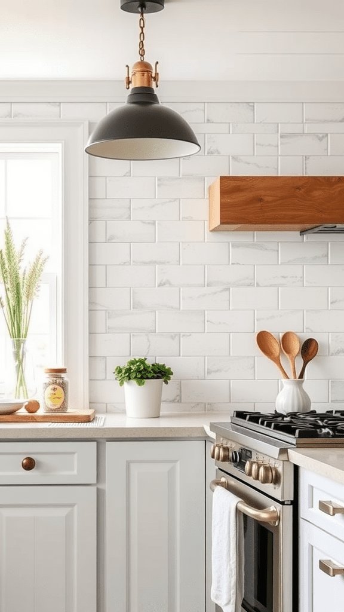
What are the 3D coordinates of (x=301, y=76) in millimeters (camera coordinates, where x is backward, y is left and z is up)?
(-3283, -605, 1070)

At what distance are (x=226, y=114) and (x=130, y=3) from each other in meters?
1.02

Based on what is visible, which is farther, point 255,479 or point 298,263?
point 298,263

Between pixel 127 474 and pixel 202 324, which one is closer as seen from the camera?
pixel 127 474

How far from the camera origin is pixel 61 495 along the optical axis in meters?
2.74

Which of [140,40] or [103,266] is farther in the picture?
[103,266]

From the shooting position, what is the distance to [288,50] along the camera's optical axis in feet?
9.61

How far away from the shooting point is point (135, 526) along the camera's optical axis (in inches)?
109

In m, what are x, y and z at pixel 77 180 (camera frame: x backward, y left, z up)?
(-3.31, 0.44, 0.59)

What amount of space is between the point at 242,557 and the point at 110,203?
1.73 meters

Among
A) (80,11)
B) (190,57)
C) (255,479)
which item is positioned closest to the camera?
(255,479)

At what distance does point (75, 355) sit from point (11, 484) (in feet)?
2.44

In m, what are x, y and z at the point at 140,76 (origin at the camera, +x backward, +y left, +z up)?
(-2.22, 0.10, 0.72)

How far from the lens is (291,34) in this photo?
275 centimetres

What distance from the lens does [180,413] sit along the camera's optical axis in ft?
10.6

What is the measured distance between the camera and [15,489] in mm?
2727

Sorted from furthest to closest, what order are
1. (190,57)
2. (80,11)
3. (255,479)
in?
(190,57) > (80,11) > (255,479)

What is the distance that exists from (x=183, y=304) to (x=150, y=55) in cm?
112

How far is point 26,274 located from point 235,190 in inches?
42.8

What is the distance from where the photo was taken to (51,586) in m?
2.73

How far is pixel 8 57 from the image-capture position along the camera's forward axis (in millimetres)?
3008

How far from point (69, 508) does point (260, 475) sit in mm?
1007

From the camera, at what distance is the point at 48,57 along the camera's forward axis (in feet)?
9.85
